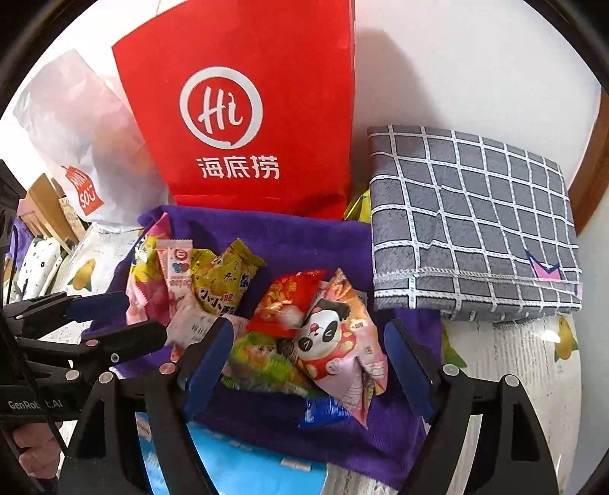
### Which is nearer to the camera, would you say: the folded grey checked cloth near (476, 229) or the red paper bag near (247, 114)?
red paper bag

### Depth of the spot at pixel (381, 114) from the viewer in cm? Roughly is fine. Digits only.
25

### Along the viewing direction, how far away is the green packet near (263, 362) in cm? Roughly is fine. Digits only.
14

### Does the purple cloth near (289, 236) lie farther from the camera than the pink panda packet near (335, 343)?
yes

